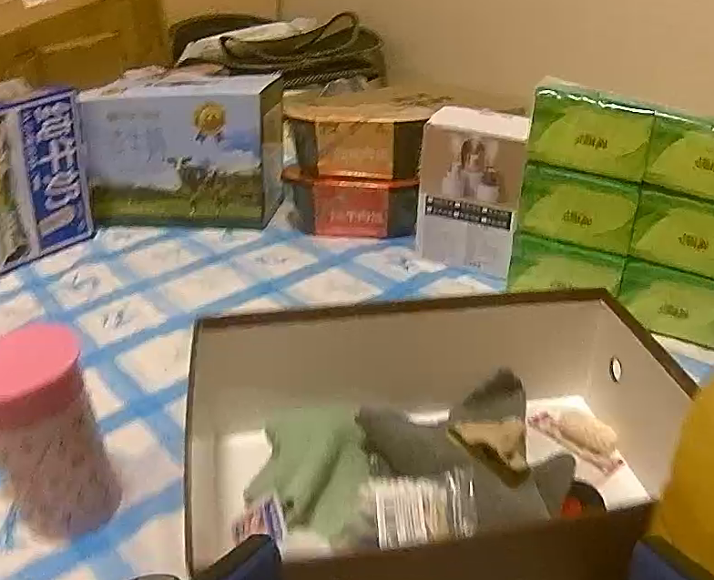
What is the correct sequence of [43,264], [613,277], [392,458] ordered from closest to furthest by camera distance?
[392,458], [613,277], [43,264]

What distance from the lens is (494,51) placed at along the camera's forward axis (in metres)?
1.433

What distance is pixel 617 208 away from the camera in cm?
69.6

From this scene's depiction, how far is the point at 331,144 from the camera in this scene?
0.884 m

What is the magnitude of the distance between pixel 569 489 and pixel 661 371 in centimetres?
11.5

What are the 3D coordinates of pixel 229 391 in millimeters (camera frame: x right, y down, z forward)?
(-103, 79, 536)

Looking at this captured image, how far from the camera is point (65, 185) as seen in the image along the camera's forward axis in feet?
2.942

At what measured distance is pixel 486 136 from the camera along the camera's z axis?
0.767m

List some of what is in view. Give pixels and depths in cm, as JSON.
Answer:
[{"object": "small tan sock", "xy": [491, 438], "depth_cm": 46.2}, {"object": "dark grey sock", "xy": [427, 442], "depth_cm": 46.7}, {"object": "crumpled pale green cloth", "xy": [313, 465], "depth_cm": 45.5}]

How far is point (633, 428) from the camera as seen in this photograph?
1.695ft

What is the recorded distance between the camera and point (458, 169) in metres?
0.799

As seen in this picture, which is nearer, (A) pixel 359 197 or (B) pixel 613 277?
(B) pixel 613 277

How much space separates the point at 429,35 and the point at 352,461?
1311 millimetres

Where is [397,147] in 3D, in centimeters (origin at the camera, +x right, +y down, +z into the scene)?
(4.9, -18.7, 87.3)

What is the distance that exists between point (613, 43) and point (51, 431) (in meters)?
1.210

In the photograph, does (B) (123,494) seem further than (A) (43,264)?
No

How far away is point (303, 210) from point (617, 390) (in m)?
0.539

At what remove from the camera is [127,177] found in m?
0.947
